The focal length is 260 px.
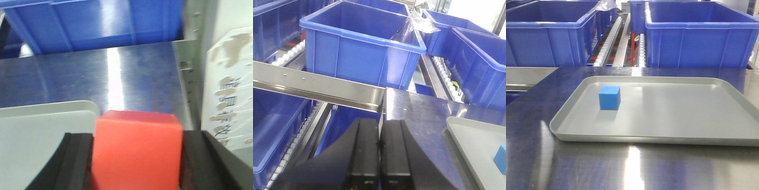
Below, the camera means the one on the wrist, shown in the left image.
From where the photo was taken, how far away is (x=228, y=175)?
0.08 metres

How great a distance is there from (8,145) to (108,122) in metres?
0.35

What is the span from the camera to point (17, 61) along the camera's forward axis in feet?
1.75

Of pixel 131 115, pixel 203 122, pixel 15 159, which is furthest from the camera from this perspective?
pixel 203 122

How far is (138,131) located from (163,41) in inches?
18.05

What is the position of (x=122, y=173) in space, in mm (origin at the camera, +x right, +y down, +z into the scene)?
(-1, 29, 99)

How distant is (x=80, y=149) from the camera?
3.98 inches

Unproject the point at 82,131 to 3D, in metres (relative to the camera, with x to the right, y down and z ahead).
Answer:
(-0.066, 0.054, 0.400)

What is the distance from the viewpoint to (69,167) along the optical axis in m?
0.09

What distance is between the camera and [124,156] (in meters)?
0.10

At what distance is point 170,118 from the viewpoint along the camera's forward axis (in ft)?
0.36

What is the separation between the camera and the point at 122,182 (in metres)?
0.10

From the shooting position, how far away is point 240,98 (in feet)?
3.05

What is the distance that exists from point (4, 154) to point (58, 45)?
0.775ft

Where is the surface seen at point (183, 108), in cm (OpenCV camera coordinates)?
(8.8, 2.2, 40.8)

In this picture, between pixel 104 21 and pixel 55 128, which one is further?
pixel 104 21

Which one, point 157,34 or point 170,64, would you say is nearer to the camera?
point 170,64

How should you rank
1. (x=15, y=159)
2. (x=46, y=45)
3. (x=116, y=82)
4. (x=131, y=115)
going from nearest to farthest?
(x=131, y=115) → (x=15, y=159) → (x=116, y=82) → (x=46, y=45)

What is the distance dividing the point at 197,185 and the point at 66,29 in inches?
18.27

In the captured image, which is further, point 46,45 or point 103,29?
point 46,45

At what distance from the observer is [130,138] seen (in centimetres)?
9.8

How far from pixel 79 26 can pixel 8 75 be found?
0.16 m

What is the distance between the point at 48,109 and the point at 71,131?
0.184ft
